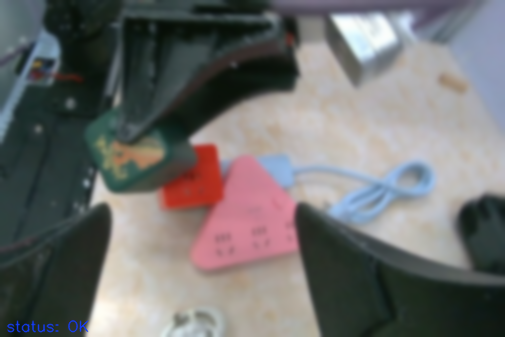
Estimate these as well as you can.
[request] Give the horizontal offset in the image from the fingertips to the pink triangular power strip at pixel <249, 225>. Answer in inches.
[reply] right: 1.8 inches
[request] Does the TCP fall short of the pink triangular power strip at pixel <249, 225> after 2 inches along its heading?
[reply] yes
